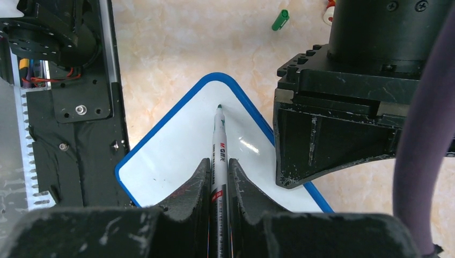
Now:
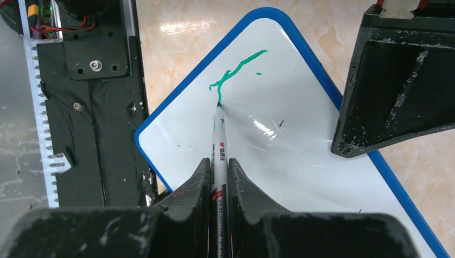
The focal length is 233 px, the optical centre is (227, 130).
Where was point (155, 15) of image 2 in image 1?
[135, 63]
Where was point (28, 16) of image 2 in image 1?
[19, 69]
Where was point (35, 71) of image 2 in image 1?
[23, 116]
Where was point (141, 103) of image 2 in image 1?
[123, 141]
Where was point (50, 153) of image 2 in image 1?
[36, 191]
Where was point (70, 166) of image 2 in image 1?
[54, 203]
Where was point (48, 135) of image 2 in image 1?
[34, 175]
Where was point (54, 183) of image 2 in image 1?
hidden
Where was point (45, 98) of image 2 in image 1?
[32, 140]
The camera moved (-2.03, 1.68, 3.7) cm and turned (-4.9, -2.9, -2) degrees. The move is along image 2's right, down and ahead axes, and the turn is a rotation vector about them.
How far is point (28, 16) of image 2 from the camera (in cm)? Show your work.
In image 1: (19, 69)
Lens distortion: small
With the camera's turn undone = (19, 69) rotated by (4.9, 2.9, 2) degrees = (37, 43)
Disparity in y = 43 - 16 = 27 px
Pixels from centre = 43 - 130 = -87 px
Depth = (focal length * move down - pixels from centre * move ahead) / disparity = (233 * 1.68 - (-87) * 3.7) / 27 = (391.44 - (-321.9)) / 27 = 713.34 / 27 = 26.4 cm
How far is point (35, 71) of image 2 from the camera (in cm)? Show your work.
In image 1: (23, 116)
Lens distortion: small
With the camera's turn undone = (23, 116) rotated by (4.9, 2.9, 2) degrees = (42, 90)
Disparity in y = 90 - 71 = 19 px
Pixels from centre = 90 - 130 = -40 px
Depth = (focal length * move down - pixels from centre * move ahead) / disparity = (233 * 1.68 - (-40) * 3.7) / 19 = (391.44 - (-148)) / 19 = 539.44 / 19 = 28.4 cm
